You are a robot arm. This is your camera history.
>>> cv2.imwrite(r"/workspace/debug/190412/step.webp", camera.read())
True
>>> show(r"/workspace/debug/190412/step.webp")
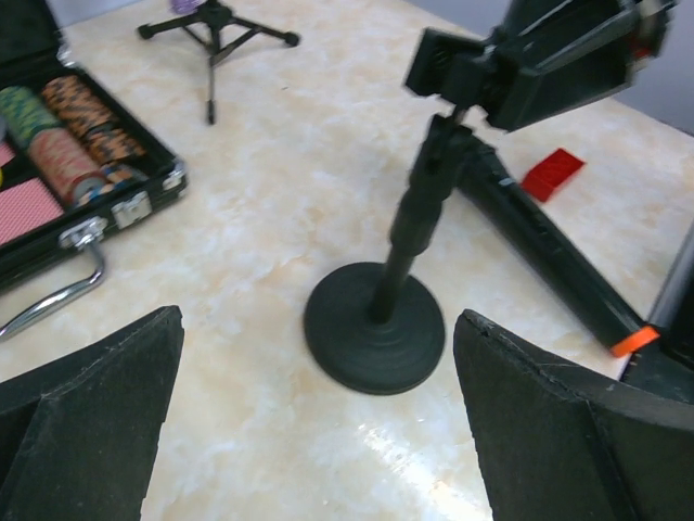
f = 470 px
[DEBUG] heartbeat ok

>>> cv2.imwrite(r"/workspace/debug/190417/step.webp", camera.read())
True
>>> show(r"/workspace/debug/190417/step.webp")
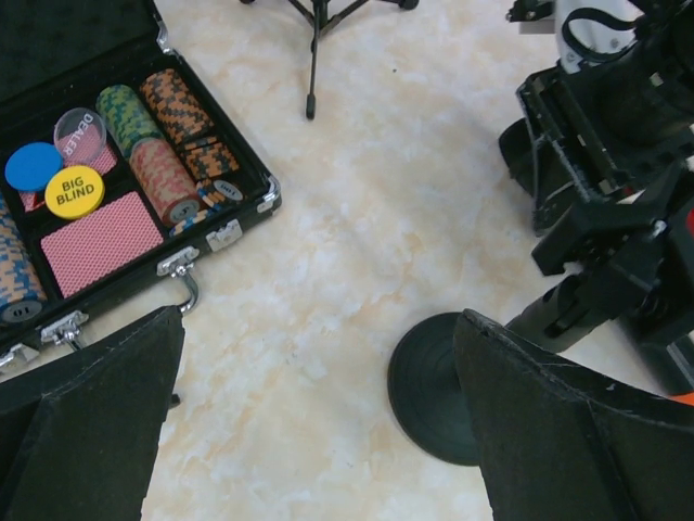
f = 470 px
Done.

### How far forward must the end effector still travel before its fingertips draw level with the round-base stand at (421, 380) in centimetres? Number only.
7.0

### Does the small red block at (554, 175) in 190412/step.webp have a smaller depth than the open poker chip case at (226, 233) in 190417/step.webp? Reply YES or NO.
NO

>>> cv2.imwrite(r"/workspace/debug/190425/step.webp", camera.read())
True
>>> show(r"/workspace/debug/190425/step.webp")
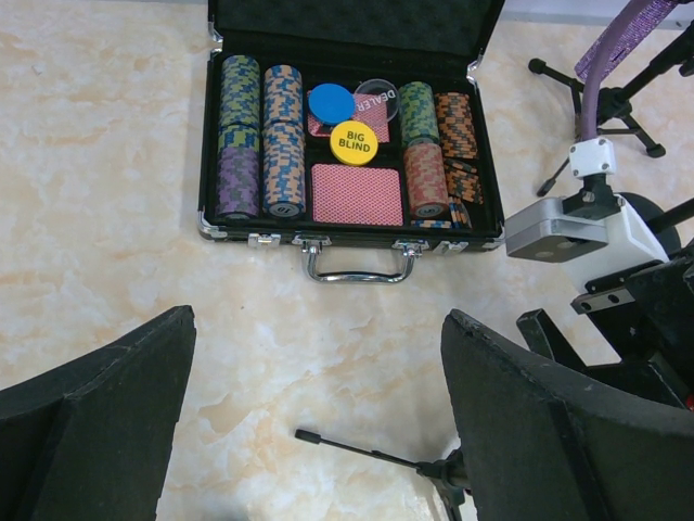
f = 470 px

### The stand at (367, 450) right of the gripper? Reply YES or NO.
YES

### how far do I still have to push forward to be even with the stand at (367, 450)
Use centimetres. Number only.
5.0

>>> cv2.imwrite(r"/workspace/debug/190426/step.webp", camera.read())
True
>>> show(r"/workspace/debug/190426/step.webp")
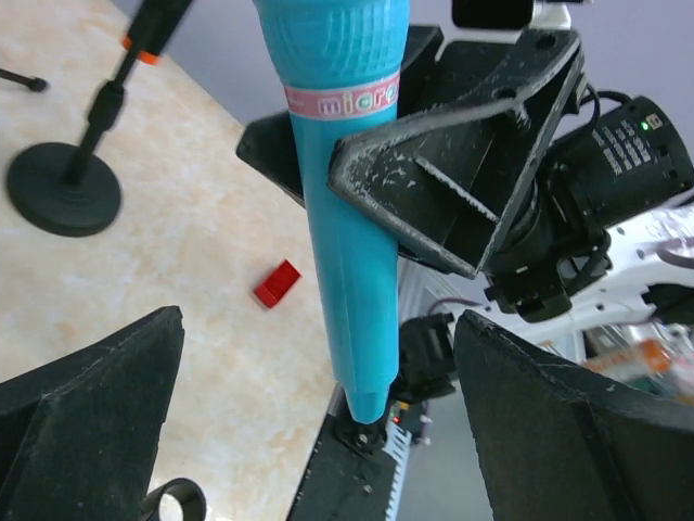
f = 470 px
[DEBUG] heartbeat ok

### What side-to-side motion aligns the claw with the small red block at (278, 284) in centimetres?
4.4 left

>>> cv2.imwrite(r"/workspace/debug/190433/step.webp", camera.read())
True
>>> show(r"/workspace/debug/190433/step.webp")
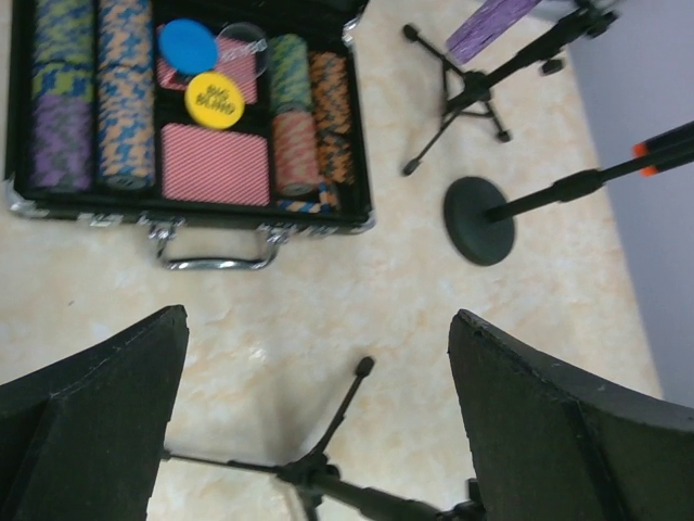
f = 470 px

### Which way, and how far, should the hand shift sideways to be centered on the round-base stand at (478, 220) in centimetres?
19.3 right

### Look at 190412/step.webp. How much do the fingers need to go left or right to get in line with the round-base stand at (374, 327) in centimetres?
4.5 right

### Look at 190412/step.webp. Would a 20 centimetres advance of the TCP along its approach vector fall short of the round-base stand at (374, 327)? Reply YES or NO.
NO

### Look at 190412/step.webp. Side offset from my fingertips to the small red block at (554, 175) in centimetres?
24.0 right

